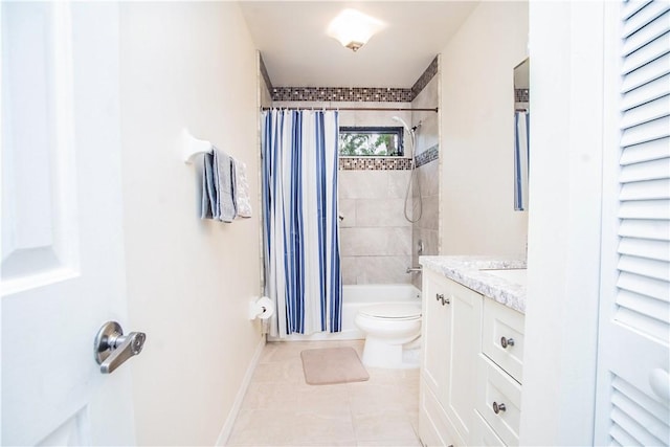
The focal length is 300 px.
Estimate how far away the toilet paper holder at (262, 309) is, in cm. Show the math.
Endpoints: (249, 308), (273, 308)
True size: about 18.4 cm
Apparent size = 273 - 249 = 24 px
Distance from the camera = focal length * true size / apparent size = 300 * 18.4 / 24 = 230.0 cm
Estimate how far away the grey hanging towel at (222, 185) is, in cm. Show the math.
Endpoints: (222, 151), (226, 222)
True size: about 30.4 cm
Apparent size = sqrt((226 - 222)^2 + (222 - 151)^2) = 71 px
Distance from the camera = focal length * true size / apparent size = 300 * 30.4 / 71 = 128.5 cm
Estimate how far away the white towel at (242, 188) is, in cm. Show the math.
Endpoints: (237, 159), (243, 218)
True size: about 29.3 cm
Apparent size = sqrt((243 - 237)^2 + (218 - 159)^2) = 59 px
Distance from the camera = focal length * true size / apparent size = 300 * 29.3 / 59 = 149.0 cm
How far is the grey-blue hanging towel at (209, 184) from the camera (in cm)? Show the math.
Endpoints: (209, 152), (209, 219)
True size: about 27.0 cm
Apparent size = 219 - 152 = 67 px
Distance from the camera = focal length * true size / apparent size = 300 * 27.0 / 67 = 120.9 cm
